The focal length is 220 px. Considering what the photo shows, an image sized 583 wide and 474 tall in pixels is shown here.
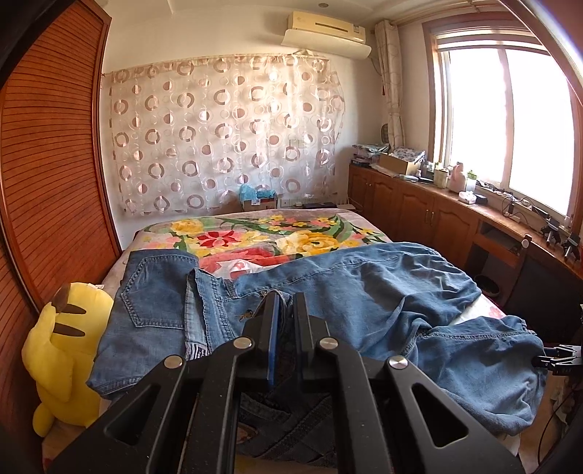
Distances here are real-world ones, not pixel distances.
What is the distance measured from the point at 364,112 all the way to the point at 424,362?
2319mm

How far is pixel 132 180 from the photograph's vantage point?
1.562 m

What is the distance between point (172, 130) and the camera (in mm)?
1505

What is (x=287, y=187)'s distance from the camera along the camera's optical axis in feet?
6.628

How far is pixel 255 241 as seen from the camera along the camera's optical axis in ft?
3.524

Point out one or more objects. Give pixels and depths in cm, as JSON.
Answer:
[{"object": "pants", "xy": [364, 292], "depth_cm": 35.2}, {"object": "bed", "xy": [255, 233], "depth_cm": 115.0}]

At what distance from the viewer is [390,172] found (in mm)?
1623

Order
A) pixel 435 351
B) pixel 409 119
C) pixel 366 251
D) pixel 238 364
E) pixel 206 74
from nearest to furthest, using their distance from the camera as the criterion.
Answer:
pixel 238 364 < pixel 435 351 < pixel 366 251 < pixel 206 74 < pixel 409 119

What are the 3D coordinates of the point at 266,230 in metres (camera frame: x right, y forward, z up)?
(-0.105, 1.183, 0.071)

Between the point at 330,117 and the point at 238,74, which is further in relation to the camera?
the point at 330,117

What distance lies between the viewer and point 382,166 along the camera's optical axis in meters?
1.696

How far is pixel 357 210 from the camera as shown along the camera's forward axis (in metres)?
2.126

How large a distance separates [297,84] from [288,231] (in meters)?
1.411

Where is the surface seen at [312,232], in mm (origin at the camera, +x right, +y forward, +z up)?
(138, 1171, 61)

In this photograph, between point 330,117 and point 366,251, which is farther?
point 330,117

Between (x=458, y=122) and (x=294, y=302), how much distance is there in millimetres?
2073

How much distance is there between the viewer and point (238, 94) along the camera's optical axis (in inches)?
60.45

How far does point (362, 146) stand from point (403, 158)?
43.1cm
